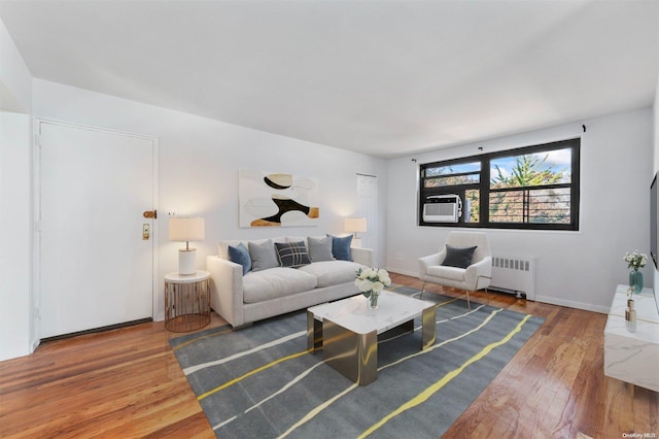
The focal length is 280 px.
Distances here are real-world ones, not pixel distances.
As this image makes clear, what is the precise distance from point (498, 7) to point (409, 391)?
7.96ft

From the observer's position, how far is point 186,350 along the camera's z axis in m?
2.44

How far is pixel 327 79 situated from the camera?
2531mm

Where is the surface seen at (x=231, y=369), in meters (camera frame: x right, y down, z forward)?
(-0.75, 1.14, 2.15)

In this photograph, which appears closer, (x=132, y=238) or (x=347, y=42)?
(x=347, y=42)

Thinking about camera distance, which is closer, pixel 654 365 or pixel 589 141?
pixel 654 365

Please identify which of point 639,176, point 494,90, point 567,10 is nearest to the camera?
point 567,10

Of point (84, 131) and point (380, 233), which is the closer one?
point (84, 131)

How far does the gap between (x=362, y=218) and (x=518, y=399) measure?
11.1 ft

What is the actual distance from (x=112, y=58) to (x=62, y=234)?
5.56 feet

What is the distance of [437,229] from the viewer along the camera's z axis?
5129 millimetres

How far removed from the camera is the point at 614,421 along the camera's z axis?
1612 mm

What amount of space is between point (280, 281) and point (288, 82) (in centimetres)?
203

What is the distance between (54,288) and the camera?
2.64 metres

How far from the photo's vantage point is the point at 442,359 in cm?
231

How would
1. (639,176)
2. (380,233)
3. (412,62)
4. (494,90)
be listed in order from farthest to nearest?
(380,233) > (639,176) > (494,90) > (412,62)

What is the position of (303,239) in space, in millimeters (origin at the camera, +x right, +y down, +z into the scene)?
(-381, 291, 4102)

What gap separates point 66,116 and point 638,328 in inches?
197

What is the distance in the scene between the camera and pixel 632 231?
326cm

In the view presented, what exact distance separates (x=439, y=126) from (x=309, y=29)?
8.13ft

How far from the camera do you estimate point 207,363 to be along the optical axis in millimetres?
2229

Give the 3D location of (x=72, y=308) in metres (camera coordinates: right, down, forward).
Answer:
(-2.48, 0.86, 2.73)

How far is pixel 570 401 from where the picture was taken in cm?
179
